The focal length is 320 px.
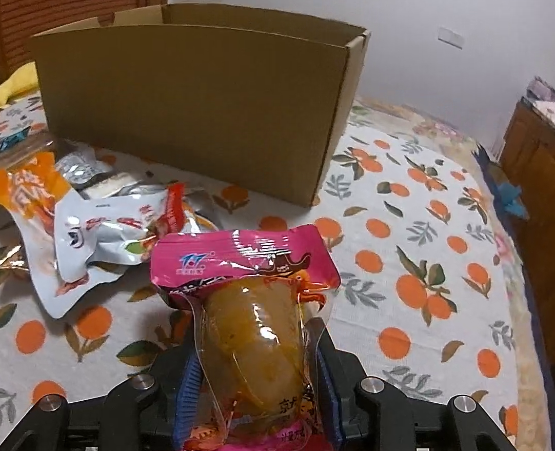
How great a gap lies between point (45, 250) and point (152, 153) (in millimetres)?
134

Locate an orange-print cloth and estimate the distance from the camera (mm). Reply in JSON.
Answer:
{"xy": [418, 260], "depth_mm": 217}

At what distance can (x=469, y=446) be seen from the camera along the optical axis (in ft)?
0.159

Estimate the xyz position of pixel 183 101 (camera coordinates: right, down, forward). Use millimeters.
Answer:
(-67, -91, 211)

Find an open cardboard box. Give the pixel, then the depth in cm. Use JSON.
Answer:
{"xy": [202, 106], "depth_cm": 21.0}

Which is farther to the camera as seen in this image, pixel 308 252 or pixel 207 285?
pixel 308 252

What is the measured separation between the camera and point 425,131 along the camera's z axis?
3.885 ft

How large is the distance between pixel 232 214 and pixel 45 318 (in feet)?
0.473

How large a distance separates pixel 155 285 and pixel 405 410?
98 mm

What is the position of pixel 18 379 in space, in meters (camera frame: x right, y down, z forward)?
(-0.134, 0.079, 0.109)

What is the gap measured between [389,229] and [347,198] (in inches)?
1.74

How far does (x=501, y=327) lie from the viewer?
0.178m

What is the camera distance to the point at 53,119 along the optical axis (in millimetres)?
269

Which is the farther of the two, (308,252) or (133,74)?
(133,74)

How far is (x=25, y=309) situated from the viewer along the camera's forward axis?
0.455 feet

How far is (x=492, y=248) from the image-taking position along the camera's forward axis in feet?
0.783

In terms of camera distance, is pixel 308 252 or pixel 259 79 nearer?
pixel 308 252

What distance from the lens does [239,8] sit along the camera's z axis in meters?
0.354

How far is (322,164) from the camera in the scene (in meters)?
0.213
